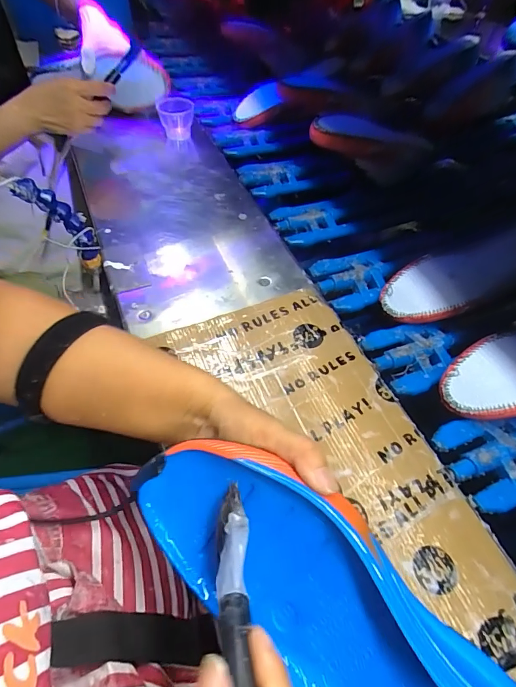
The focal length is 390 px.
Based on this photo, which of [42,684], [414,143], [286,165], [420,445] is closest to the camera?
[42,684]

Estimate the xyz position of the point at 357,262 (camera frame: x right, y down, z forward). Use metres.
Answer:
(0.147, -0.120, 0.585)

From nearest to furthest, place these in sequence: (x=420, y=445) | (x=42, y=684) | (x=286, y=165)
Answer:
(x=42, y=684), (x=420, y=445), (x=286, y=165)

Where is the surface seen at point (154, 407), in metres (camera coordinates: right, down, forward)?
(-0.071, 0.044, 0.273)

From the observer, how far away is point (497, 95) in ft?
2.920

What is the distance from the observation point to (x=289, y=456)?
220mm

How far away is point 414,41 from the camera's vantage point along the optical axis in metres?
1.096

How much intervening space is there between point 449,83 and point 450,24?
2.242ft

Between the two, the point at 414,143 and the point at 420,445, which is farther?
the point at 414,143

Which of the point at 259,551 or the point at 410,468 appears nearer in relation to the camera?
the point at 259,551

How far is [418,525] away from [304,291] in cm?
28.0

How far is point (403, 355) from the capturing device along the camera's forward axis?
1.578 ft

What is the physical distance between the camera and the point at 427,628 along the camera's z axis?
0.191m

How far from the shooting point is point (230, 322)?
45.4 cm

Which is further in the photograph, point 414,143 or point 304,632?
point 414,143

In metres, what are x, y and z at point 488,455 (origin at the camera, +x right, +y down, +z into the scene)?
(0.237, 0.115, 0.406)

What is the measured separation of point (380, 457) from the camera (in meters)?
0.369

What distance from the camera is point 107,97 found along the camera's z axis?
1.911 feet

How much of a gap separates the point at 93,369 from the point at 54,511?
0.141 m

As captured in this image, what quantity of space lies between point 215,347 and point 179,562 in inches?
9.12

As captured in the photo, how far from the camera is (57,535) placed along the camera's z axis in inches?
12.44

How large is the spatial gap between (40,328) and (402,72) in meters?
1.104

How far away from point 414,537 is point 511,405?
18.8cm
